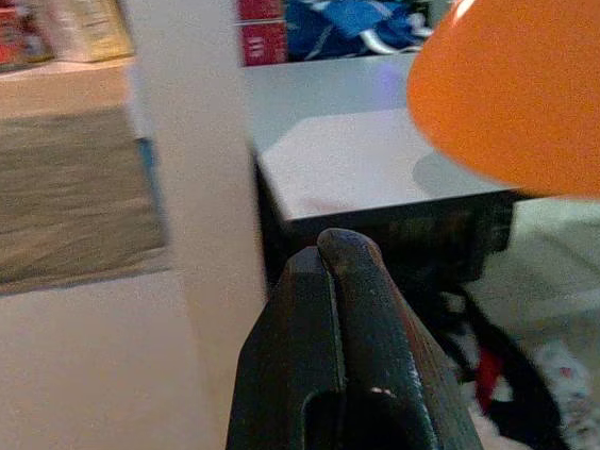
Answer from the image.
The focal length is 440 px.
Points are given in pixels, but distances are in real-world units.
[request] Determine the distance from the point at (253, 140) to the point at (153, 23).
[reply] That's roughly 0.192 m.
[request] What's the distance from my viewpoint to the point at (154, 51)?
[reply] 0.353 m, roughly.
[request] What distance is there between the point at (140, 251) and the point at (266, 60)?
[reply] I get 0.650 m.
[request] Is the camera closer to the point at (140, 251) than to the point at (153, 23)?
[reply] No.
